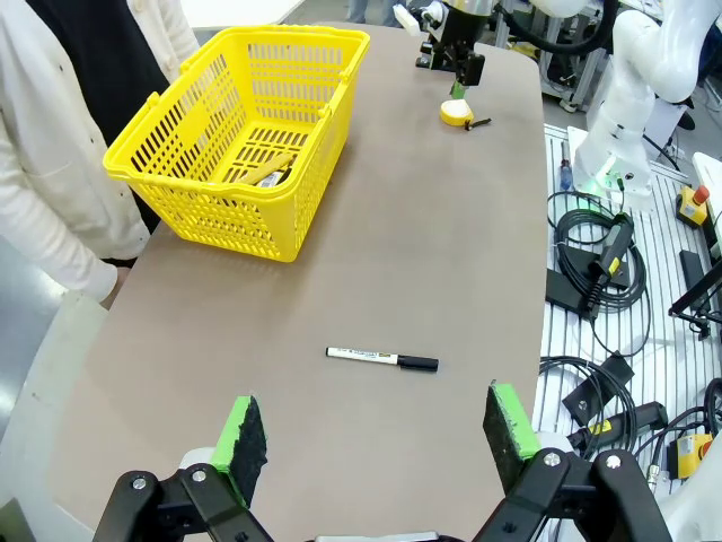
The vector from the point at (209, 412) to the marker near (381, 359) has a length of 0.22 m.
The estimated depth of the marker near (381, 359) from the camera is 0.49 m.
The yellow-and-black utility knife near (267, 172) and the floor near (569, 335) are 0.59 m apart.
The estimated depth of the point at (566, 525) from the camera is 0.47 m.
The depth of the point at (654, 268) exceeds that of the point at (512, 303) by 0.19 m.
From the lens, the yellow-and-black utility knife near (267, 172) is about 0.64 m away.
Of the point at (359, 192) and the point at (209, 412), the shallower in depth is the point at (209, 412).
